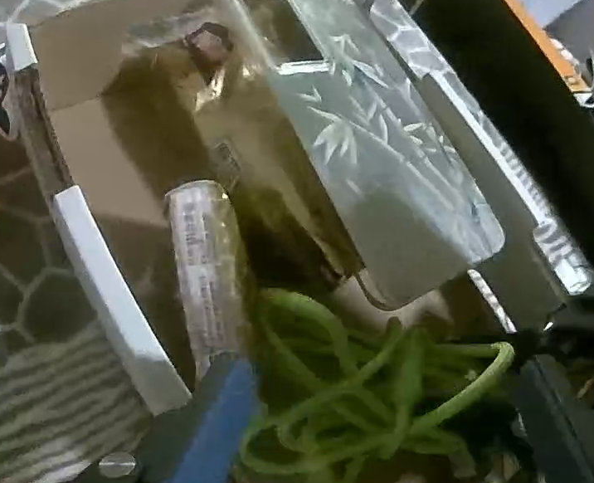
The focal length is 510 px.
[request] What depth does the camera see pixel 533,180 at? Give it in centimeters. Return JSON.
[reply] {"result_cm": 33.1}
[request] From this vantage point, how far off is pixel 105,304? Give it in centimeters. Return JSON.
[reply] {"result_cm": 14.1}
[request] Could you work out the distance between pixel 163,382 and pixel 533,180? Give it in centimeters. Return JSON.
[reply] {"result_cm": 29.2}
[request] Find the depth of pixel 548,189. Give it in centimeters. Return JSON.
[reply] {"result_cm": 34.1}
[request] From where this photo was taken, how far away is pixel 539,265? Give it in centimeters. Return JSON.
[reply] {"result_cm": 22.8}
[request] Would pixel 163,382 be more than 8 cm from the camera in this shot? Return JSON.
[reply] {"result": true}
